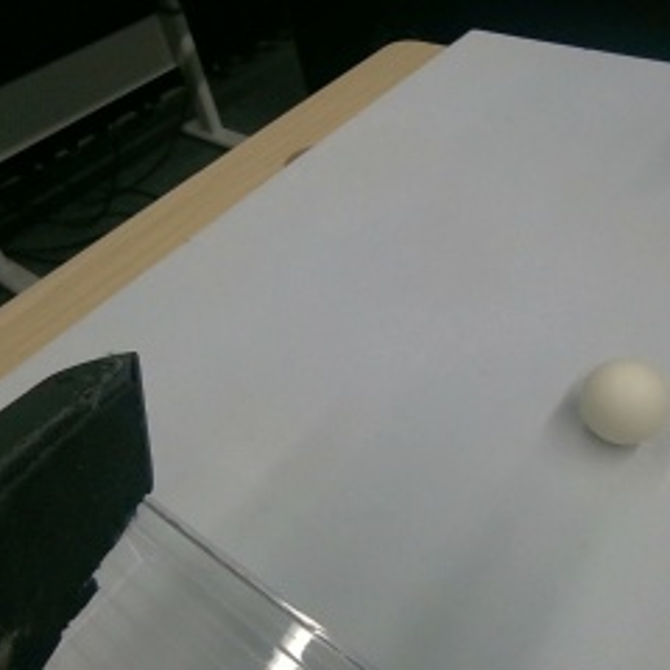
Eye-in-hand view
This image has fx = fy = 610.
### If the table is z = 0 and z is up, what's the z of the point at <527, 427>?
0.0 centimetres

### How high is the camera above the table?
26.6 centimetres

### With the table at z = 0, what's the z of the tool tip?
17.6 centimetres

